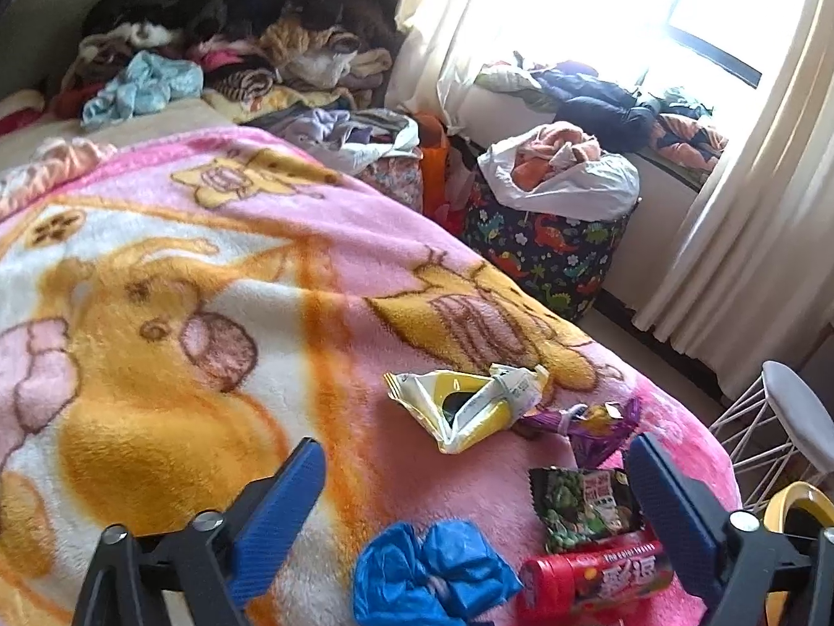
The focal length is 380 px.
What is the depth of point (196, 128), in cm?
49.7
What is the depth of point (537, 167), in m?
1.008
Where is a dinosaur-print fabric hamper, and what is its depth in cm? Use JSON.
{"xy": [556, 258], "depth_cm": 107.6}
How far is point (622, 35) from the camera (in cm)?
147.2
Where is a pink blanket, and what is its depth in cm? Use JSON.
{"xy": [212, 300], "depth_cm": 21.8}
